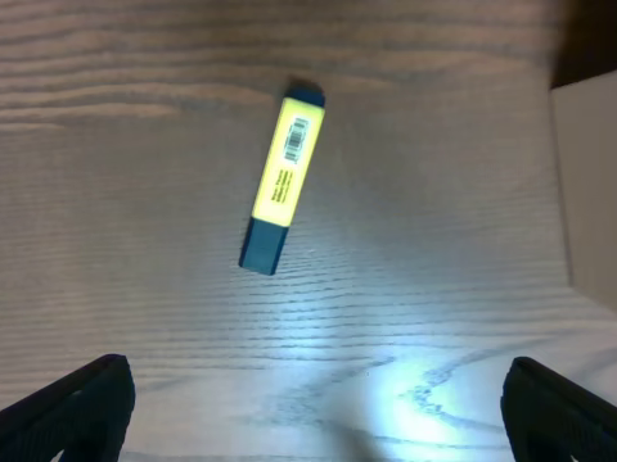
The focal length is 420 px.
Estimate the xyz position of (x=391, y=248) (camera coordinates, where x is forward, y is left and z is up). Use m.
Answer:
(0.276, -0.055, -0.012)

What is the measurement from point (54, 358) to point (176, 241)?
12.6 centimetres

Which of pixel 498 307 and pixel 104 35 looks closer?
pixel 104 35

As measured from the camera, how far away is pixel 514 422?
3.53 inches

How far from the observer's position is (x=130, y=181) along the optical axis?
271mm

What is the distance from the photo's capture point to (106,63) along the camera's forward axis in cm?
25.8

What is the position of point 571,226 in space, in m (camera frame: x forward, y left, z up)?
(0.263, -0.168, 0.003)

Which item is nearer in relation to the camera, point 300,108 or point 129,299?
point 300,108

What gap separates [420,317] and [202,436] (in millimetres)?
181

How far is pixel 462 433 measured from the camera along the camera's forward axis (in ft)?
0.988

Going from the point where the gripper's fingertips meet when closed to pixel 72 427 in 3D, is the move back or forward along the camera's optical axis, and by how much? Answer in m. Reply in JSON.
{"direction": "back", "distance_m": 0.019}

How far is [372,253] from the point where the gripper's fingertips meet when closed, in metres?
0.188

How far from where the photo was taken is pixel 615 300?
0.229 metres

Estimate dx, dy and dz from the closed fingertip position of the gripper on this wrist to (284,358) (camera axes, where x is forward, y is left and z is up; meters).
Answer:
(0.197, 0.017, -0.056)

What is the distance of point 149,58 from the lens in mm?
257

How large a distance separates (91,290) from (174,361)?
74 millimetres

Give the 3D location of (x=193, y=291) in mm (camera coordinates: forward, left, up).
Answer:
(285, 78, -42)

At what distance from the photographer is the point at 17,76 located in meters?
0.260

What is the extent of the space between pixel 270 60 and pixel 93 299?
0.652 ft

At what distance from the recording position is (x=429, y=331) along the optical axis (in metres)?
0.287

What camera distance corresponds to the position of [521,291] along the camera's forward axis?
28.1cm

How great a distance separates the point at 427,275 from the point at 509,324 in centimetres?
6.9

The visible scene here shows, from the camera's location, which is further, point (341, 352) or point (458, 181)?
point (341, 352)

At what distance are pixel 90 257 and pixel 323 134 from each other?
0.176 m

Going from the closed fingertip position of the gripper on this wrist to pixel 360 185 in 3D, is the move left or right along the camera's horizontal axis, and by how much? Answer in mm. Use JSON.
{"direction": "right", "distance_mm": 33}
